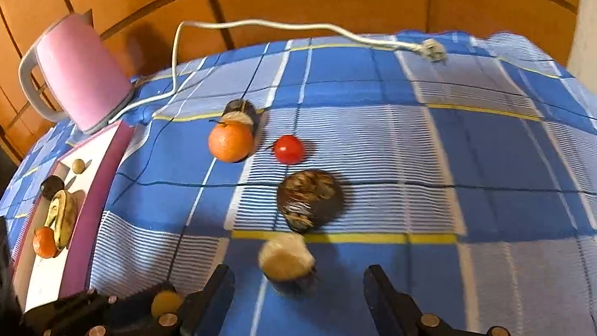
The span of the small dark brown fruit near <309, 197> from edge to edge is 4.4 centimeters.
